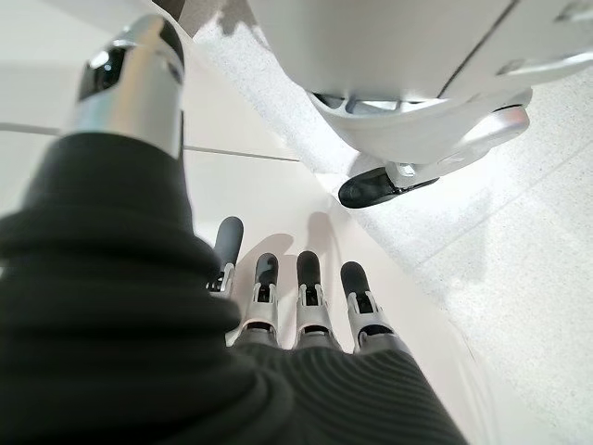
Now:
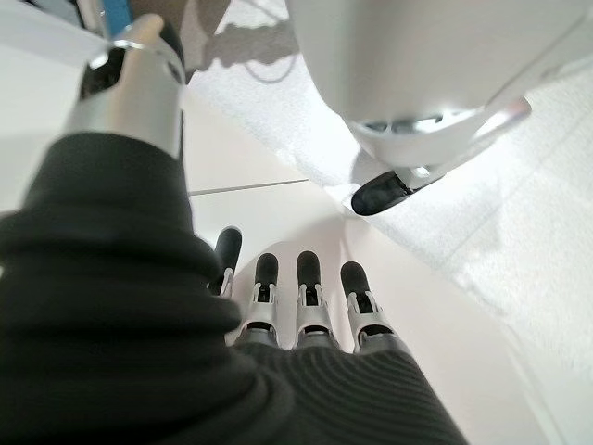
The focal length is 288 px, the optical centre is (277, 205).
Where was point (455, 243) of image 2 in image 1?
[430, 250]
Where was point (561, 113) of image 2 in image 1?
[562, 140]
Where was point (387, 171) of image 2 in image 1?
[379, 167]
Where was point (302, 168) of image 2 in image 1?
[297, 148]
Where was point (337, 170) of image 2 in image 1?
[331, 156]
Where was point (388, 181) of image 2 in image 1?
[379, 177]
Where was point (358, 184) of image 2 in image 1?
[349, 175]
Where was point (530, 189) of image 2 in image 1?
[514, 210]
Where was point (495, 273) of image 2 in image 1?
[462, 285]
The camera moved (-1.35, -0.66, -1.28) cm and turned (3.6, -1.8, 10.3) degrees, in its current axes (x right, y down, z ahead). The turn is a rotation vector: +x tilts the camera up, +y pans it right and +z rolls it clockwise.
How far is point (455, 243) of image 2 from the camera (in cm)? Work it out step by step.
Match in image 1: (430, 250)
Lens distortion: small
Without the rotation = (430, 250) rotated by (-3.6, 1.8, -10.3) degrees = (451, 240)
Shift in x = 451 - 455 = -4 px, too small to triangulate
Estimated depth ~ 54.7 cm
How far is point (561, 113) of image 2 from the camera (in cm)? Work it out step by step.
Match in image 1: (562, 140)
Lens distortion: too large to triangulate
Estimated depth ~ 49.1 cm
